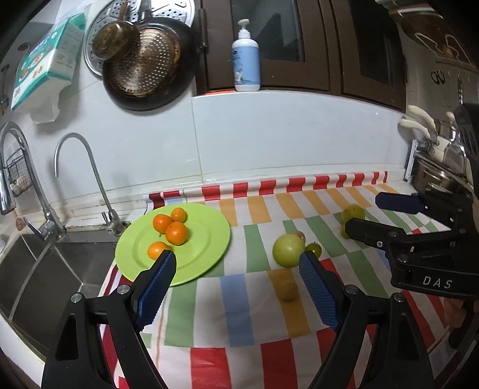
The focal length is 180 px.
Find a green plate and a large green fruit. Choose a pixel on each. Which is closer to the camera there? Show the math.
Green plate: at (208, 227), depth ≈ 34.2 cm
Large green fruit: at (288, 246), depth ≈ 24.7 cm
Depths: 24.7 < 34.2
Answer: large green fruit
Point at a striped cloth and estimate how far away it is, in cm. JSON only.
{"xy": [223, 329], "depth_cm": 18.3}
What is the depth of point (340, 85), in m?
0.393
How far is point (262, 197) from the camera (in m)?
0.441
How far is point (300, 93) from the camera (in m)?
0.351
